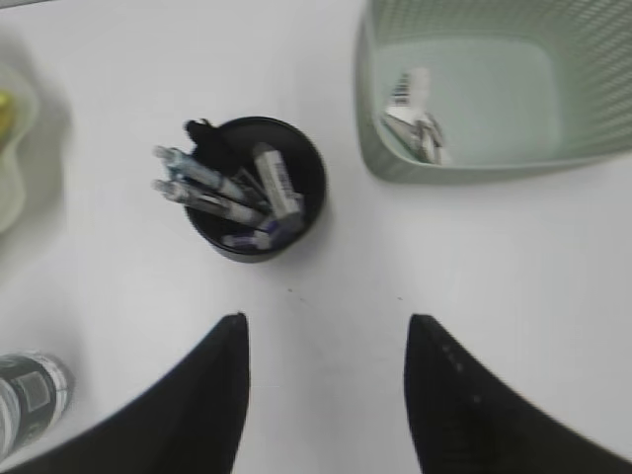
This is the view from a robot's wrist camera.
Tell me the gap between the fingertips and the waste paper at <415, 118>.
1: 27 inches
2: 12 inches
2
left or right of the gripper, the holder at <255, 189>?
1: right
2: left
2
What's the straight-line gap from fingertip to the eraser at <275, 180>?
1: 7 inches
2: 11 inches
1
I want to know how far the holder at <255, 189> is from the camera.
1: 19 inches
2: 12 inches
2
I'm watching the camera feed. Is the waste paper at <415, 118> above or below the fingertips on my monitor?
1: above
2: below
1
